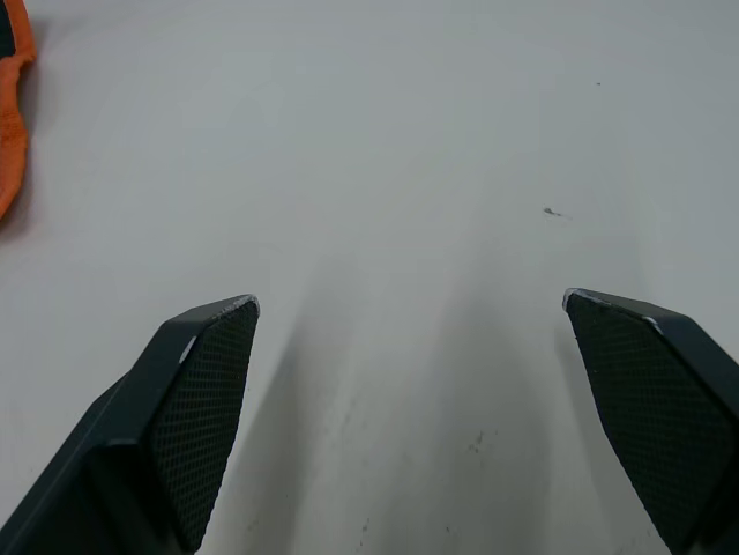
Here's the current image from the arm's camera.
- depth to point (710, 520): 60 mm
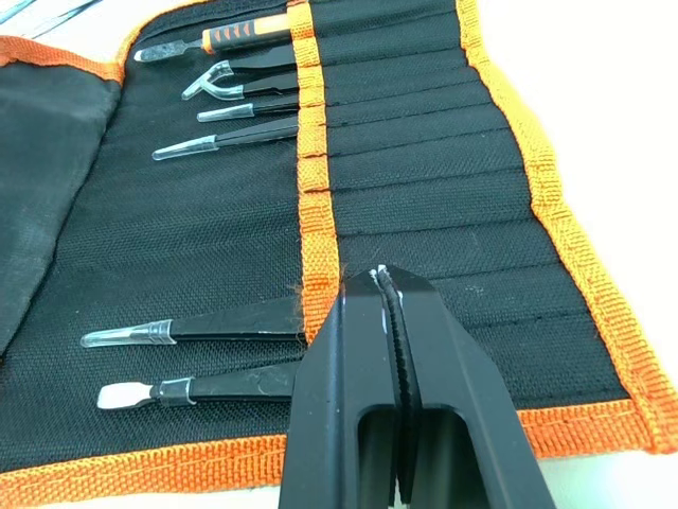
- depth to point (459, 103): 147 mm
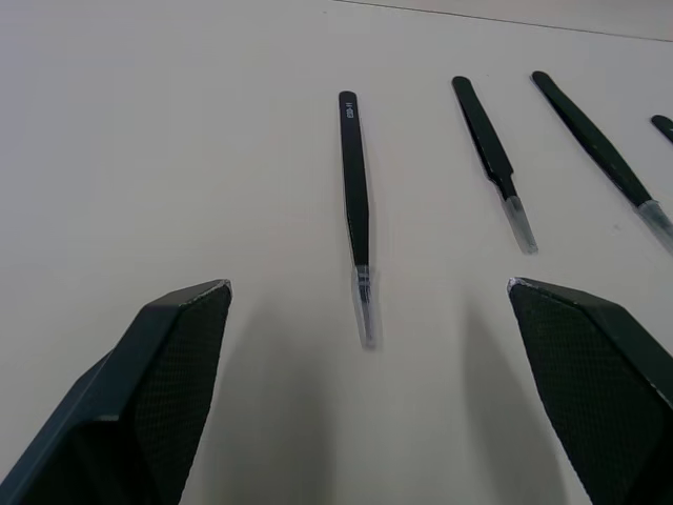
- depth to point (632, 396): 60 mm
